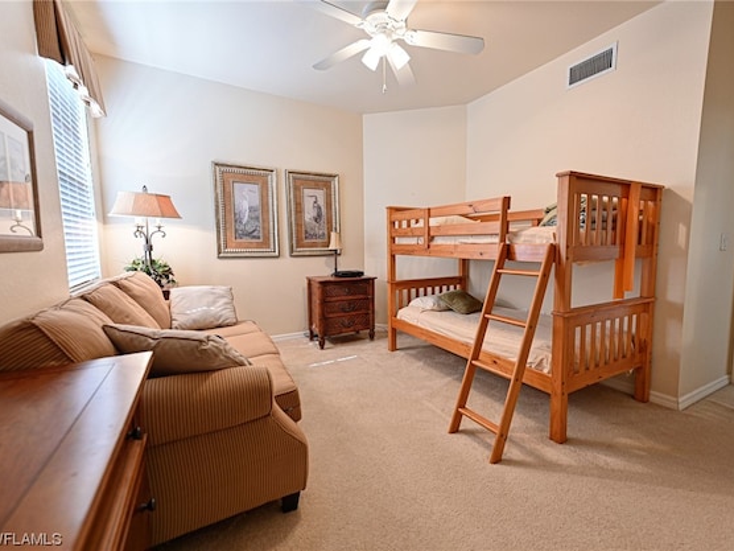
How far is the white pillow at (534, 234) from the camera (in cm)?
225.0
